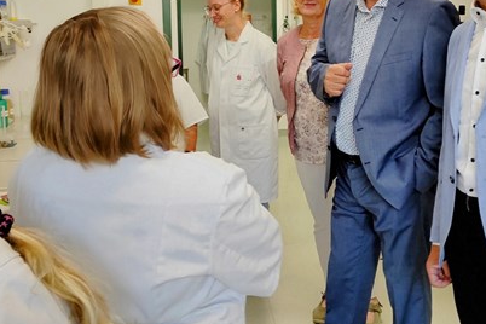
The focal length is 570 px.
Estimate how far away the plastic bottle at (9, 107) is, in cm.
355.3
